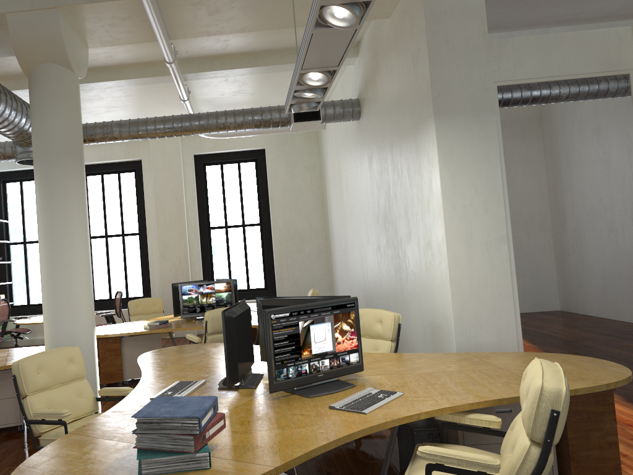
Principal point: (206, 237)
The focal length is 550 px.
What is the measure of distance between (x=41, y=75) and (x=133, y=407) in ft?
11.9

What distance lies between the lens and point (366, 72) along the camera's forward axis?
728cm

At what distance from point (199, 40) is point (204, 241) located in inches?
227

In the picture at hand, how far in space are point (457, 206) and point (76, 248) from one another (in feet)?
11.9

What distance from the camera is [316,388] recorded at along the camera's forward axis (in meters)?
3.48

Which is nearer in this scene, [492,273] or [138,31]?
[492,273]

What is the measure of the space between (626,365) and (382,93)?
4311 mm

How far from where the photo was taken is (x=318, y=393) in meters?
3.36

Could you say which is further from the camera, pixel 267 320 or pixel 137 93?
pixel 137 93

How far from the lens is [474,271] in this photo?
4.91 m

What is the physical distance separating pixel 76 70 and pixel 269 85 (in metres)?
4.28

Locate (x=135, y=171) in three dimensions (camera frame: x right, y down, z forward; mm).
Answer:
(-1638, -1499, 12484)

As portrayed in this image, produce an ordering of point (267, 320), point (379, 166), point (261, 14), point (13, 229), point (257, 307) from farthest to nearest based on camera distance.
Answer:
point (13, 229), point (379, 166), point (261, 14), point (257, 307), point (267, 320)

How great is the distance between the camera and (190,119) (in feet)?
26.1

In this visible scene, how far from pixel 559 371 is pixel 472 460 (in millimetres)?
588

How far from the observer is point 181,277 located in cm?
1178

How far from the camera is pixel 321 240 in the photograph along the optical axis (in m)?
11.8

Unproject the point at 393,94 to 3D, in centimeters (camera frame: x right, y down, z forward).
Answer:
(210, -161, 616)

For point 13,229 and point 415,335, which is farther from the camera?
point 13,229

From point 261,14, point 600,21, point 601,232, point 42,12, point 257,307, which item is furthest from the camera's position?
point 601,232

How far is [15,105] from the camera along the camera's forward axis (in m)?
6.39

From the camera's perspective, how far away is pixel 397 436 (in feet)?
13.2

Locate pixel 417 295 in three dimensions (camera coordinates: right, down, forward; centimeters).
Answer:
(225, 62, 585)
